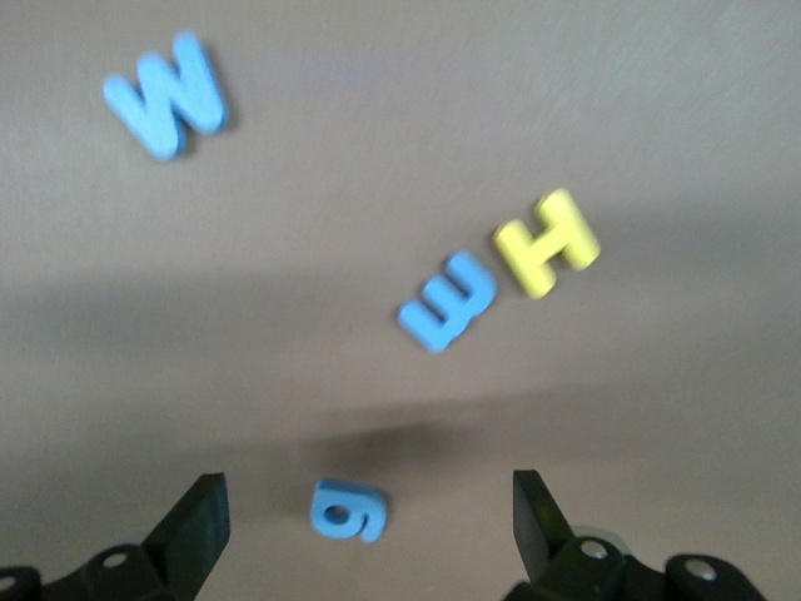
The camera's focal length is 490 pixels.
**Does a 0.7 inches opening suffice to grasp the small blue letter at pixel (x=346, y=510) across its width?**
no

